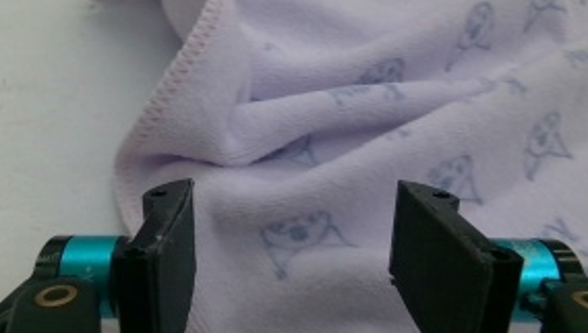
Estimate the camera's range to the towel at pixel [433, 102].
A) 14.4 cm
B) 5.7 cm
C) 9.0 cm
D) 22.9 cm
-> A
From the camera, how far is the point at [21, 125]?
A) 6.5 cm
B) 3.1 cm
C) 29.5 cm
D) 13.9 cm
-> D
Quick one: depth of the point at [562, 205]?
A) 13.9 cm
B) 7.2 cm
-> A
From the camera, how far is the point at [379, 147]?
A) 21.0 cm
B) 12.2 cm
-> B
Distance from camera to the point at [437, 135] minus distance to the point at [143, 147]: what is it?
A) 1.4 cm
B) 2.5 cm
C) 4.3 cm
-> B
